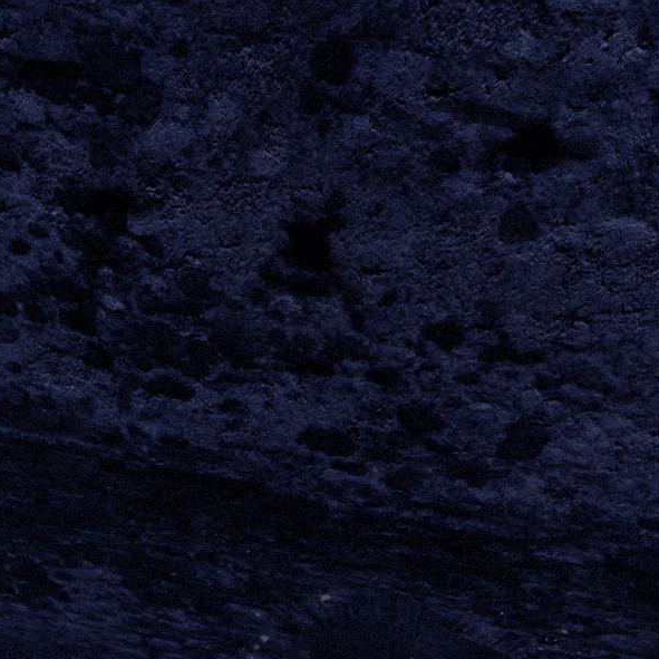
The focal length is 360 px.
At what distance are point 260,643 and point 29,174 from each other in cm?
325

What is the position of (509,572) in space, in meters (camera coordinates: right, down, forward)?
(1.07, 1.44, 2.14)

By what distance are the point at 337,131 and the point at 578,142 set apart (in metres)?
0.92

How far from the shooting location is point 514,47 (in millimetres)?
1240

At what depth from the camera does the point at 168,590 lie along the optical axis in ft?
8.26

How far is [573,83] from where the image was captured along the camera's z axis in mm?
1257

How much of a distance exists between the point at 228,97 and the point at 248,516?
7.24ft

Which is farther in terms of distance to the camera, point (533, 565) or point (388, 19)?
point (533, 565)

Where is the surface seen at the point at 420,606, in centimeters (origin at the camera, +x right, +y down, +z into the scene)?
(59, 176, 232)

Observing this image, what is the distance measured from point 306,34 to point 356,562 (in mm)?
2719

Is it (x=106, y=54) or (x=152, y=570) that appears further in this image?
(x=152, y=570)

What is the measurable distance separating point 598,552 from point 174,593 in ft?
8.81

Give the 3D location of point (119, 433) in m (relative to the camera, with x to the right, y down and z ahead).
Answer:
(-1.19, 0.59, 2.06)

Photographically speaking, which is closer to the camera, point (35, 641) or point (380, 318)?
point (380, 318)

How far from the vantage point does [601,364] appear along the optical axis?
162cm

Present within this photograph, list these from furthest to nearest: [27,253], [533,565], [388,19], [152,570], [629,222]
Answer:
[152,570] → [533,565] → [27,253] → [629,222] → [388,19]

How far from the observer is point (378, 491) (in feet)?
6.63

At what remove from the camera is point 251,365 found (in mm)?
1813

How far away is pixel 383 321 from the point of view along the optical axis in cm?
166

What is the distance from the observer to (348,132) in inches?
55.1

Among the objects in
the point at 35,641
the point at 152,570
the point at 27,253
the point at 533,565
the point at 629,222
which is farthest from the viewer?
the point at 35,641

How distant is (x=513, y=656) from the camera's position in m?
2.40

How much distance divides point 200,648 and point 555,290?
134 inches
